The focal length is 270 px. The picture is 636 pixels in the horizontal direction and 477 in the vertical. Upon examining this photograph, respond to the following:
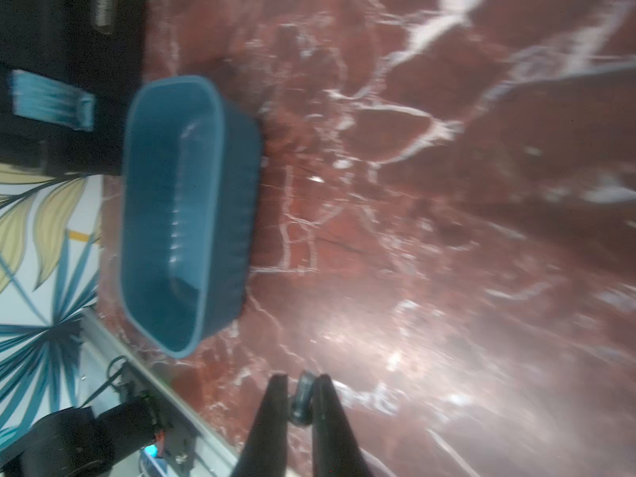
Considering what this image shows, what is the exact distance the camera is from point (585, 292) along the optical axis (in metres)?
0.158

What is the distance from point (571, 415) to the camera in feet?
0.537

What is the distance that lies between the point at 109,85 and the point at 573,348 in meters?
0.533

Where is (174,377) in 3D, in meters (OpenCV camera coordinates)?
(-0.204, 0.184, 0.368)

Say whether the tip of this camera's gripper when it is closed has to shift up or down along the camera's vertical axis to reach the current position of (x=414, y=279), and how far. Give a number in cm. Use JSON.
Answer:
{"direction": "up", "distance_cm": 2.2}

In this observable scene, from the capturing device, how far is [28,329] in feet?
1.542

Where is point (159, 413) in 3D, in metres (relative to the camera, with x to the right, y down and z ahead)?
(-0.228, 0.234, 0.372)

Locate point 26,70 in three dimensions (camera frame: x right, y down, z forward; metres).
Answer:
(-0.327, -0.176, 0.274)

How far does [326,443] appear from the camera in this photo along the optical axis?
66mm

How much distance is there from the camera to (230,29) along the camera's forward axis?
0.942 ft

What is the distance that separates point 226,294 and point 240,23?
266 millimetres

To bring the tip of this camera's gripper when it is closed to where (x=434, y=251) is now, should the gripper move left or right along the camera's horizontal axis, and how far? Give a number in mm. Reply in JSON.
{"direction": "right", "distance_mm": 87}

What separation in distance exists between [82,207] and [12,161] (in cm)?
25.1

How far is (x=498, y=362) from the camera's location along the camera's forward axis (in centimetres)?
17.9

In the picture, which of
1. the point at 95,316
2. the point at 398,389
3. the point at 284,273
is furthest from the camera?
the point at 95,316

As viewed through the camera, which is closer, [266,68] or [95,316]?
[266,68]

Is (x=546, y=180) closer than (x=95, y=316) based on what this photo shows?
Yes

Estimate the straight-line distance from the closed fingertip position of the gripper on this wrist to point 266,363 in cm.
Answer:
20.2

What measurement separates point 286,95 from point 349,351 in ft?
0.735

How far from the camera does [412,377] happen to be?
20.6 cm

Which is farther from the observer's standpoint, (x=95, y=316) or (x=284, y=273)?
(x=95, y=316)

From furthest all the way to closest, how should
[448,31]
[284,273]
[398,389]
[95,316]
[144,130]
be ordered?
[95,316], [144,130], [284,273], [398,389], [448,31]

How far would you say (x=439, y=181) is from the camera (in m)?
0.192

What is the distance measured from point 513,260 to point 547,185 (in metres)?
0.044

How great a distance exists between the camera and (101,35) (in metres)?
0.330

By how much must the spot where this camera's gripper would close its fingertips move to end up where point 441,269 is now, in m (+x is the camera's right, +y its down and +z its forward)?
(0.091, -0.030, 0.097)

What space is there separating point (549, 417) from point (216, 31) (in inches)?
16.81
